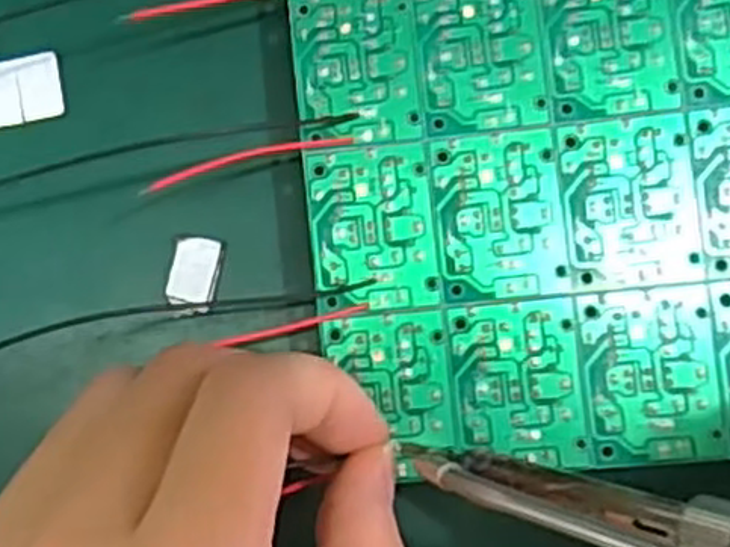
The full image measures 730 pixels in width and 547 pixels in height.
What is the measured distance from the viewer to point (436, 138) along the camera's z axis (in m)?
0.22

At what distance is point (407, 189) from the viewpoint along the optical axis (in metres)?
0.22

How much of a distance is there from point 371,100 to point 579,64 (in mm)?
43

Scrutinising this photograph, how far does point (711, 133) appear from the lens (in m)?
0.22

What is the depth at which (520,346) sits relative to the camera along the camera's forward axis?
214 millimetres

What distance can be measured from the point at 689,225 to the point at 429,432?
66mm

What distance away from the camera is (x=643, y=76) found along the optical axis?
0.22m

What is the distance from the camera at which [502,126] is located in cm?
21.7

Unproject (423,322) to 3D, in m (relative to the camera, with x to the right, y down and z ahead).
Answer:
(0.012, 0.010, 0.215)

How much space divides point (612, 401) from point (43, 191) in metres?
0.13

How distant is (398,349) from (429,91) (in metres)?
0.06

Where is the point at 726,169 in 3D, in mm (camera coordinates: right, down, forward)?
(71, -21, 217)

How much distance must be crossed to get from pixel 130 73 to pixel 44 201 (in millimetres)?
36

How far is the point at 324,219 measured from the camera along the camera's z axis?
21.5 cm

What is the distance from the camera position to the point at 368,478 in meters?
0.20

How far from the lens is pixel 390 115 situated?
0.22m

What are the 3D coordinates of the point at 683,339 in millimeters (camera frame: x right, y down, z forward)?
(62, 13, 215)

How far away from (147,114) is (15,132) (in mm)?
31
